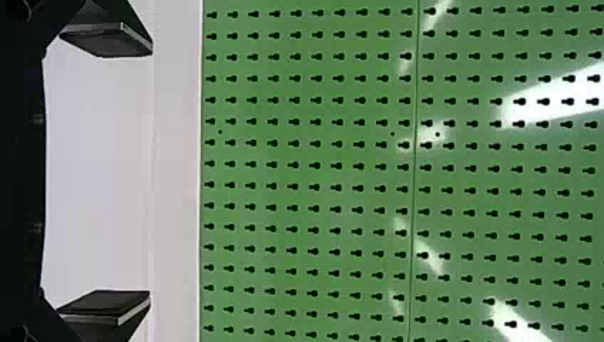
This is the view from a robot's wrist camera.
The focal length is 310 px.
| camera depth of the spot at x=460, y=118 (mm) | 681 |
| the spot at x=573, y=66 camera depth (mm) | 658 |
| the spot at x=212, y=126 range from camera (mm) | 726 |
| estimated depth of the spot at x=517, y=80 (mm) | 671 |
